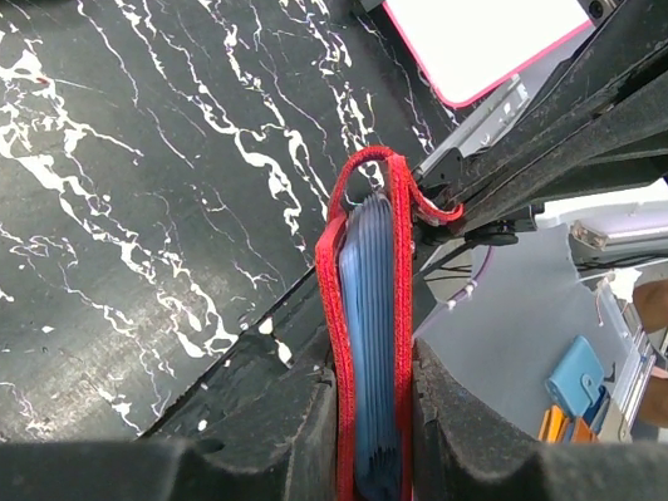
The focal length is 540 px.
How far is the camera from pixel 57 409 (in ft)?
1.20

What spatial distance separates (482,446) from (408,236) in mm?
48

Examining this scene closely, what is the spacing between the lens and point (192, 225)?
0.44 meters

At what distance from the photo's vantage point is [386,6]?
1.861ft

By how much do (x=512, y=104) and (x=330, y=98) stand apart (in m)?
0.32

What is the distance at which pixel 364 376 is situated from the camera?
10.9 centimetres

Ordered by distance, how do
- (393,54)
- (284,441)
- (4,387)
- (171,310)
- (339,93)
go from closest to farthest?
(284,441) < (4,387) < (171,310) < (339,93) < (393,54)

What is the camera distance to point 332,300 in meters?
0.11

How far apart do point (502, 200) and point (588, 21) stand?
0.52 m

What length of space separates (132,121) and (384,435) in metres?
0.38

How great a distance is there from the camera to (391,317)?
111 mm

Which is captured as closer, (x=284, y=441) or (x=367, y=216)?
(x=284, y=441)

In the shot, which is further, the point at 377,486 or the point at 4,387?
the point at 4,387

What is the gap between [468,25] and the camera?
1.861ft

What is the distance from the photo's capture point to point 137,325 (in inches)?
15.86

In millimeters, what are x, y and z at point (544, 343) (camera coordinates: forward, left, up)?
(720, -290, -128)

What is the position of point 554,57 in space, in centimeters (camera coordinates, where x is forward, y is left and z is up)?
(69.8, -29.0, 25.5)

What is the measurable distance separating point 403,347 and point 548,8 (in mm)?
561

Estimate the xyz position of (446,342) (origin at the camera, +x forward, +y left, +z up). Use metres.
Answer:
(0.601, -0.127, -0.103)

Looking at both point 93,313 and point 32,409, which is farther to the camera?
point 93,313

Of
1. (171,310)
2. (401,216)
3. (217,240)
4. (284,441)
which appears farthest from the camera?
(217,240)

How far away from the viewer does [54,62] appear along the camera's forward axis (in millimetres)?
395

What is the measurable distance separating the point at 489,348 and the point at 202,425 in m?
0.36
